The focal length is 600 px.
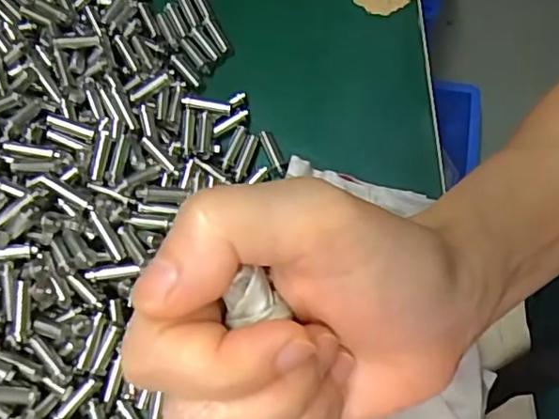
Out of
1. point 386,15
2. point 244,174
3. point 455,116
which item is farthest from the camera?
point 455,116

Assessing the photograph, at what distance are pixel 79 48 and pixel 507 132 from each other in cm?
145.4

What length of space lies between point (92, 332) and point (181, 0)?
0.516ft

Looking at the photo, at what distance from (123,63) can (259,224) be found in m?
0.167

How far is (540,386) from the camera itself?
0.364 m

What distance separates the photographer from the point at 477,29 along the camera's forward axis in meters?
1.366

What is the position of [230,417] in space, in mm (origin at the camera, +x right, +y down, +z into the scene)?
(-11, 48, 138)

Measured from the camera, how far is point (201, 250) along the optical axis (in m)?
0.126

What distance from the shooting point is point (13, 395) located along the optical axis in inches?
7.98

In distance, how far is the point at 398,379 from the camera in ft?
0.547

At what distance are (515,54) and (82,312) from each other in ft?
4.788

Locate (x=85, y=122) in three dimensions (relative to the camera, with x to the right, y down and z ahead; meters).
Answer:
(-0.079, -0.035, 0.246)

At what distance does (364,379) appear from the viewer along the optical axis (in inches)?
6.62

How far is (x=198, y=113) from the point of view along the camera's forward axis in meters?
0.251

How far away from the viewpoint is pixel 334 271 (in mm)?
136

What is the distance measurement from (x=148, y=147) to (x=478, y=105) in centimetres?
88.4

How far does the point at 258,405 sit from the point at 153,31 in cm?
19.6

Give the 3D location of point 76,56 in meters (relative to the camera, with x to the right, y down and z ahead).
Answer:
(-0.087, -0.065, 0.258)

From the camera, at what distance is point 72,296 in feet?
0.721

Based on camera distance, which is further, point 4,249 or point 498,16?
point 498,16

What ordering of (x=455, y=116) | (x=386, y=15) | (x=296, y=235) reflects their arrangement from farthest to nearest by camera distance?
(x=455, y=116) → (x=386, y=15) → (x=296, y=235)

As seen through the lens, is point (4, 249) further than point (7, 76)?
No

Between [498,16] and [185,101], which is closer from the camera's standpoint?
[185,101]
